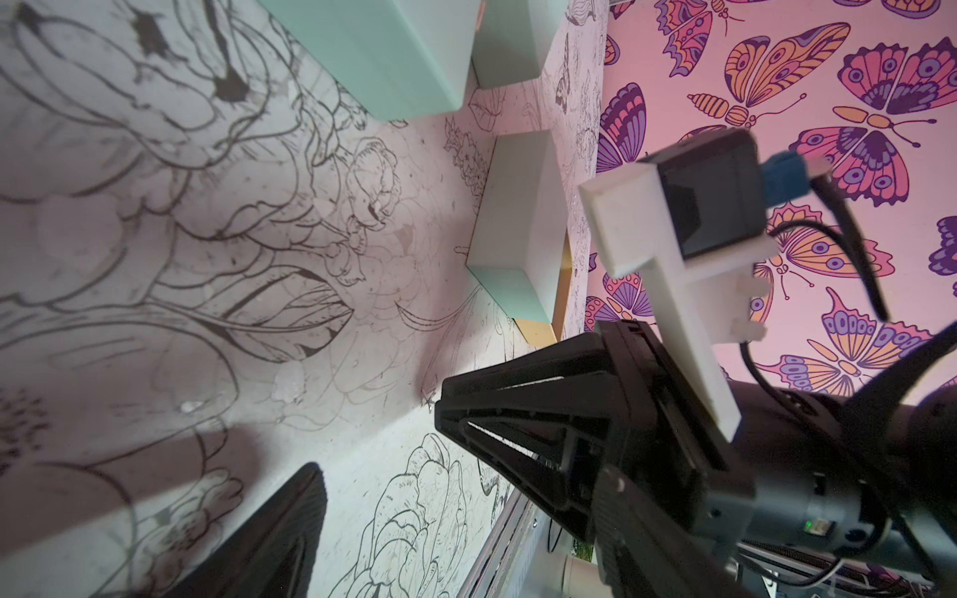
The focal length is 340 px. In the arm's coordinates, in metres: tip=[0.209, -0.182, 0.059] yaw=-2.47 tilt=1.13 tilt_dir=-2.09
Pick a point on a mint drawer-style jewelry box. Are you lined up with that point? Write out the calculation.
Mint drawer-style jewelry box: at (518, 223)
Spot straight below the gripper: (328, 436)
Gap right in the image: about 0.116 m
Gap up in the image: about 0.075 m
Image right, in the arm's axes = (cos(yaw), sin(yaw)) = (cos(-2.47), sin(-2.47)) = (-0.783, -0.622)
Image up, in the arm's axes = (-sin(yaw), cos(yaw)) = (0.622, -0.783)
Move = gap right * image right + gap up * image up = 0.116 * (-0.783, -0.622) + 0.075 * (0.622, -0.783) = (-0.044, -0.131) m
Target = tip + move = (0.209, -0.182) + (-0.044, -0.131) = (0.165, -0.313) m
Distance to move = sqrt((-0.044)^2 + (-0.131)^2) = 0.138 m
Lined up (within 0.02 m)? 0.138 >= 0.02, so no
